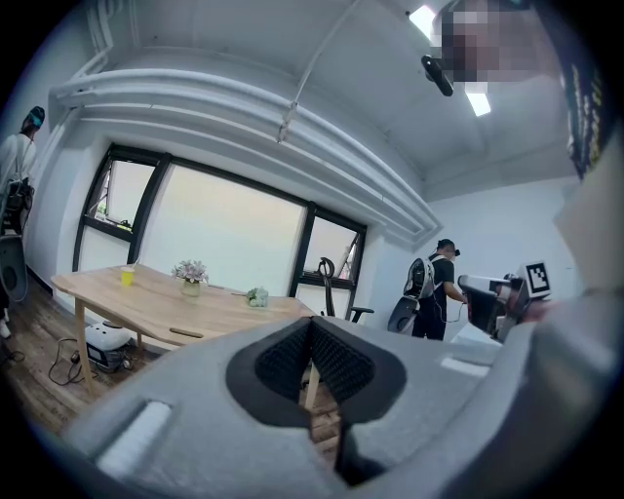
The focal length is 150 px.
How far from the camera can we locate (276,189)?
1512 mm

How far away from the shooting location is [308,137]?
1008 millimetres

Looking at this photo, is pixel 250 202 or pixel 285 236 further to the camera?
pixel 285 236

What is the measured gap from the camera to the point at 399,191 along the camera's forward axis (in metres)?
1.537

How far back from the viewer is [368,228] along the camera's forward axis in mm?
2038

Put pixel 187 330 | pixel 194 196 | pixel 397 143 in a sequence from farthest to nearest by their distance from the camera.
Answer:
pixel 397 143 > pixel 194 196 > pixel 187 330

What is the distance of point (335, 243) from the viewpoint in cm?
202.9

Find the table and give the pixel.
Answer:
(176, 318)

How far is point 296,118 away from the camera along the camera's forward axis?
0.821 meters

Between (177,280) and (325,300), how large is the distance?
1564 mm

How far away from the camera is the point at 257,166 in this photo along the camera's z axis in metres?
1.154

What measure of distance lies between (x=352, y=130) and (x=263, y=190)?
1348 mm

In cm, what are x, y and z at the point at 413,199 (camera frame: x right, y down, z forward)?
(116.8, -54.8, 143.8)

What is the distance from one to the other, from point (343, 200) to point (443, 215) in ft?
6.016

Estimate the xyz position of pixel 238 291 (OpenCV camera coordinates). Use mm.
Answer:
(-565, 347, 1051)

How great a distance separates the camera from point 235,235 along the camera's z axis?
1.384 meters

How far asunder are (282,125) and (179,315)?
1.304 metres

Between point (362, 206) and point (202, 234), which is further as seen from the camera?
point (362, 206)
